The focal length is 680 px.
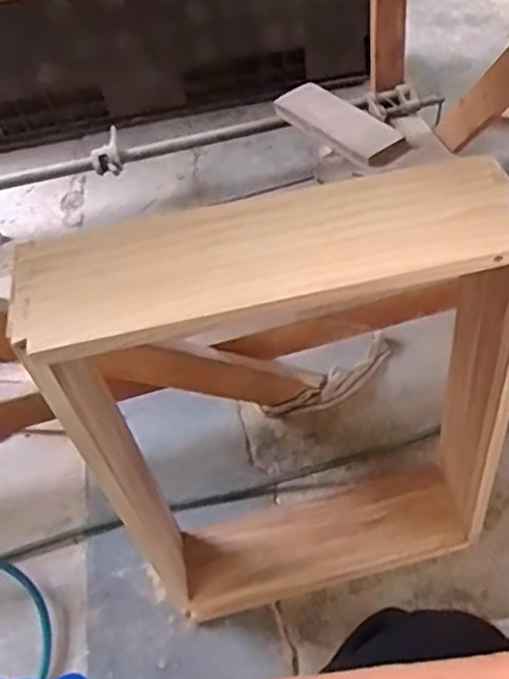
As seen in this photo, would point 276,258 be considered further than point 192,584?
No

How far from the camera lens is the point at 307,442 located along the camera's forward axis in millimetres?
1020

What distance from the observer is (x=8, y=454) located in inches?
43.22

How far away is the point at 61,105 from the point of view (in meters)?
1.513

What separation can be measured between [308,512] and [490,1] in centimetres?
160.0

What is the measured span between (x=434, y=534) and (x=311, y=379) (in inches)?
11.42

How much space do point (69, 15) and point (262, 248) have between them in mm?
1024

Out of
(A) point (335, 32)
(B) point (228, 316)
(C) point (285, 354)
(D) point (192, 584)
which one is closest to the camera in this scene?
(B) point (228, 316)

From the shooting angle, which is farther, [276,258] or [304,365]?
[304,365]

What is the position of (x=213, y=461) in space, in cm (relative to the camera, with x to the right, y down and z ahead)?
(-5.5, 17.9, 102.8)

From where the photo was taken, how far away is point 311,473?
0.974 m

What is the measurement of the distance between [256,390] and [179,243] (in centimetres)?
53.0

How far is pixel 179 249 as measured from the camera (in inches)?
20.78

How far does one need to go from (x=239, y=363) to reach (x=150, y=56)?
83.6 cm

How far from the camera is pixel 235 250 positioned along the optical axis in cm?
52.2

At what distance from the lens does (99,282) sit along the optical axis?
521 mm

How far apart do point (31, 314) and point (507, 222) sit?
357 millimetres

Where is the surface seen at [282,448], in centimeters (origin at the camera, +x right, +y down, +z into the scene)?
(4.6, 16.1, 102.1)

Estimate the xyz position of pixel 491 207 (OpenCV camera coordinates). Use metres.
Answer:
(0.188, -0.104, 0.513)

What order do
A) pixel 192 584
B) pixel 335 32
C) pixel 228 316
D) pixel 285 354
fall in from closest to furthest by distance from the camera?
pixel 228 316 → pixel 192 584 → pixel 285 354 → pixel 335 32

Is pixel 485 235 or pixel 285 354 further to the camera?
pixel 285 354

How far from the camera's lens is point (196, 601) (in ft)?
2.926

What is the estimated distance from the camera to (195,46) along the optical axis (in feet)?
4.871
